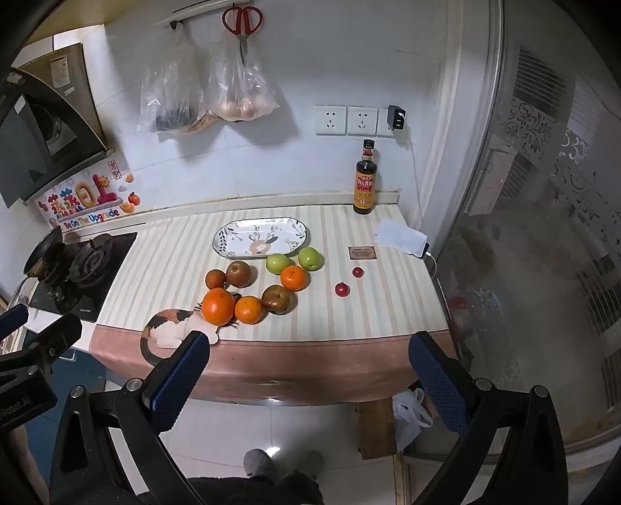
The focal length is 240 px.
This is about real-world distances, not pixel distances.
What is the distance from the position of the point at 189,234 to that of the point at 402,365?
0.733 meters

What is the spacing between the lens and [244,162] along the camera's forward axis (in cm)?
68.4

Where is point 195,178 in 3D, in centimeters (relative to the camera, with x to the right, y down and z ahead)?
(-38.2, -28.8, 70.7)

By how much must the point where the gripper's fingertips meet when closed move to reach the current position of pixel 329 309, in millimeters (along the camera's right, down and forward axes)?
(45, 67, 416)

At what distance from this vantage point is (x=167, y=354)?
1.531 ft

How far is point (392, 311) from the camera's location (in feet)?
1.750

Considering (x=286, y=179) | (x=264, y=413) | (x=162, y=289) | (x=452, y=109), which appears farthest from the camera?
(x=264, y=413)

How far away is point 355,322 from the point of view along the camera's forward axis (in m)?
0.520

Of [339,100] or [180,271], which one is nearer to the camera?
[339,100]

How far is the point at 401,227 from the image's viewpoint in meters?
0.680

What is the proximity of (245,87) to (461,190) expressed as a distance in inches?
24.87

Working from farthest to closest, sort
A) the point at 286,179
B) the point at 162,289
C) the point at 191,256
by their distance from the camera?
the point at 286,179 → the point at 191,256 → the point at 162,289

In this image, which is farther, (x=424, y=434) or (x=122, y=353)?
(x=424, y=434)

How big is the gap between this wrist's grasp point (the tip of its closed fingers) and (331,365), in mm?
371

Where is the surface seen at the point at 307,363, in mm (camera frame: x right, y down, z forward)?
(-3, 203, 461)

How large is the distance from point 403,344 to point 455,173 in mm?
486

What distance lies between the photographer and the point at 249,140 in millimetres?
625

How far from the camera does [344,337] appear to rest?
497mm

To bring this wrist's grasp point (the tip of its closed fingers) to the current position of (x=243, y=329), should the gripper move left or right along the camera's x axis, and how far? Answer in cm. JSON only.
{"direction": "left", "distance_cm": 14.9}

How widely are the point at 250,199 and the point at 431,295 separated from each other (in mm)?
630

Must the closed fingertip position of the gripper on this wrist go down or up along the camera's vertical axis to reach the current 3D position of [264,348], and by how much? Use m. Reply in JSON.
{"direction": "down", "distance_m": 0.143}

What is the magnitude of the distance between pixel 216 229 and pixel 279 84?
1.594ft

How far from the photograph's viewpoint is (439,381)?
79 millimetres

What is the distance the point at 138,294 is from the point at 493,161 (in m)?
1.036

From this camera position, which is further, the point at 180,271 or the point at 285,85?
the point at 180,271

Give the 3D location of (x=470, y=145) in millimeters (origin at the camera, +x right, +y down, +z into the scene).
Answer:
(427, -315, 475)

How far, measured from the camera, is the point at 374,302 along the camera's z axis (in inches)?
21.71
